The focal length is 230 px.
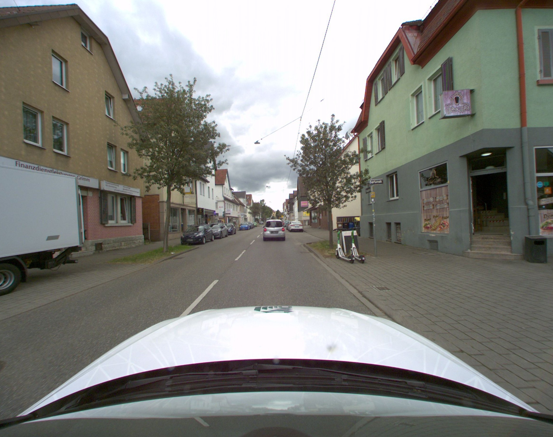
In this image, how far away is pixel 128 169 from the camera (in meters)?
14.7

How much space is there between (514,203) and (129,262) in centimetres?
1362

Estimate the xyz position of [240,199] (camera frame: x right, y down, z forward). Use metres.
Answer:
(-11.37, -5.67, 71.32)

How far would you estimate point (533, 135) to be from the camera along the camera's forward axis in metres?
7.32

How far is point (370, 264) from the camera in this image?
765cm

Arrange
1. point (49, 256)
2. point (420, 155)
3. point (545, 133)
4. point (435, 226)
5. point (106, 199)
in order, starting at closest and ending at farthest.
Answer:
point (49, 256)
point (545, 133)
point (435, 226)
point (420, 155)
point (106, 199)

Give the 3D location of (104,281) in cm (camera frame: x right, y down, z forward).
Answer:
(-486, 176, 640)

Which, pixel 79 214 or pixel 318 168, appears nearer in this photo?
pixel 79 214

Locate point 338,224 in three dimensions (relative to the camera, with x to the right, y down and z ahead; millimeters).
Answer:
(6358, 583, 23990)

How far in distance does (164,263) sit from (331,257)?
22.2ft

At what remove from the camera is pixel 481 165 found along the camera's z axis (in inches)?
406

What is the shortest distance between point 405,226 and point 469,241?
138 inches

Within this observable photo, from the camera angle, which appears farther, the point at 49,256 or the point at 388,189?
the point at 388,189

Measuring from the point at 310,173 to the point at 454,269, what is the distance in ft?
22.6

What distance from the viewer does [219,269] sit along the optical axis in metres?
7.50

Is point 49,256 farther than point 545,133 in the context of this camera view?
No

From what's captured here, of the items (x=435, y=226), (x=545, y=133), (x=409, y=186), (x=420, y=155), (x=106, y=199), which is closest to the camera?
(x=545, y=133)

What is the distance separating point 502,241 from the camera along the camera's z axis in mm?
7692

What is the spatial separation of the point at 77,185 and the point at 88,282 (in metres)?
3.12

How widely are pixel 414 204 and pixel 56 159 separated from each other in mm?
16036

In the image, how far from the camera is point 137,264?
350 inches

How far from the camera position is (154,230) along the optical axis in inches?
744

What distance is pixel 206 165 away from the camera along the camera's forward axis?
13.1 m
